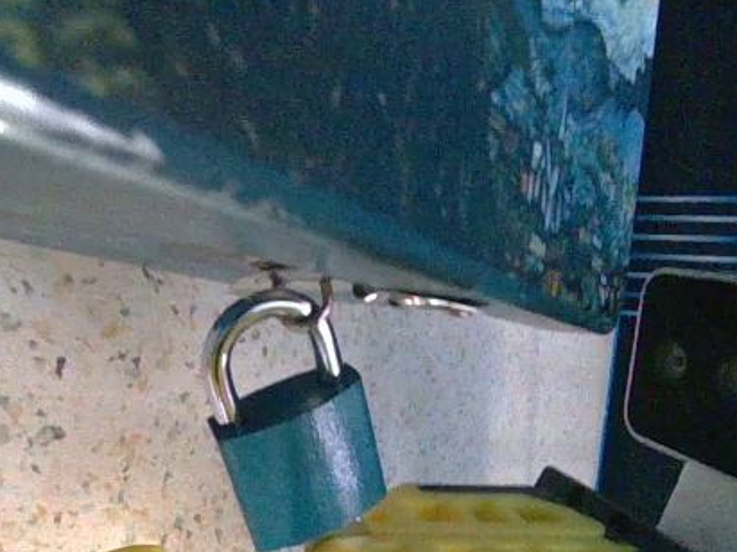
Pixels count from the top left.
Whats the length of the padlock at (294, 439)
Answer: Approx. 4.0 cm
